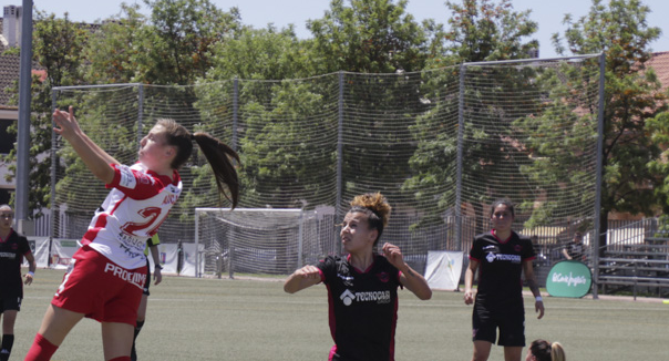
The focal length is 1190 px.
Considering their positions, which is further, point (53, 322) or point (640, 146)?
point (640, 146)

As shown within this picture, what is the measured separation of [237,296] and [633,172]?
19631 mm

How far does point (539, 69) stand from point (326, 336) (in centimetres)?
2169

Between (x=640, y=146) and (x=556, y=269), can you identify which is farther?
(x=640, y=146)

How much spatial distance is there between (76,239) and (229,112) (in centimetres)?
733

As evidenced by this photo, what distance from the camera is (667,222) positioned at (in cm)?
3777

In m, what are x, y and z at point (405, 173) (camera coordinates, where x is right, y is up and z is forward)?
(2.41, 0.24, 40.77)

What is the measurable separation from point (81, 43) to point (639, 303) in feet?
118

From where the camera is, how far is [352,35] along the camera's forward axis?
48753mm

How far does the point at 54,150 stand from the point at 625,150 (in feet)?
71.7

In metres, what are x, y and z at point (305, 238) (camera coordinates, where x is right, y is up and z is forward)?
(-1.03, -2.03, 41.56)

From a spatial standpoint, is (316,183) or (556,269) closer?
(556,269)

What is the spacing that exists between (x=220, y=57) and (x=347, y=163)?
13688 millimetres

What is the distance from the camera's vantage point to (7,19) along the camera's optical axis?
69394 millimetres

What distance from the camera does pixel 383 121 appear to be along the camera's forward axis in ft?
136

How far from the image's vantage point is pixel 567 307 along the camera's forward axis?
29482mm

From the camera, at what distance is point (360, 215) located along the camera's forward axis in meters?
6.48

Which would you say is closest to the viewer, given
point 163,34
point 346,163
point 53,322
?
point 53,322

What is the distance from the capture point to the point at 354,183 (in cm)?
4126

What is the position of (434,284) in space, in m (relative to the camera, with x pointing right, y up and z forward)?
(3.05, -3.17, 36.61)

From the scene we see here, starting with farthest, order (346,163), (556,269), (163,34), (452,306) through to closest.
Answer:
(163,34)
(346,163)
(556,269)
(452,306)

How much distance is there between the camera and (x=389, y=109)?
136 feet

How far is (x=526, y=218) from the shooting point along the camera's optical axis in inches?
1530
